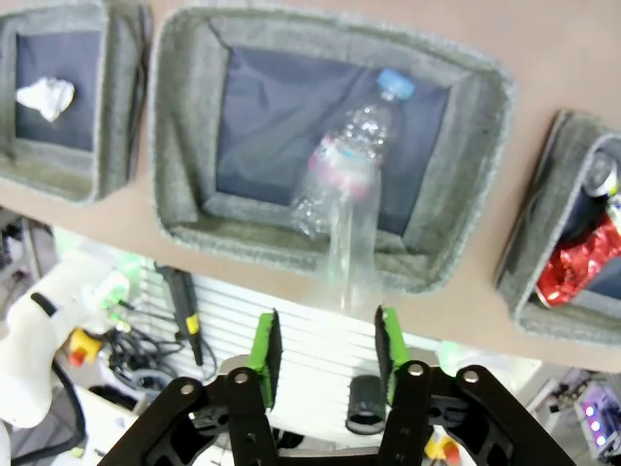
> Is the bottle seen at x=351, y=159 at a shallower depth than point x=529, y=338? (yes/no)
Yes.
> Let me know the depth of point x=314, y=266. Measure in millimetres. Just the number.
328
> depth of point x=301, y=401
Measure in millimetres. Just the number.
742
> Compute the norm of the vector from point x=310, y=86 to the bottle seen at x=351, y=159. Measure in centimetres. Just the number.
8.6
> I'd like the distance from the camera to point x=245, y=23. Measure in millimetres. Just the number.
280
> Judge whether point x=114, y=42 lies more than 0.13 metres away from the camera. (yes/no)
Yes.
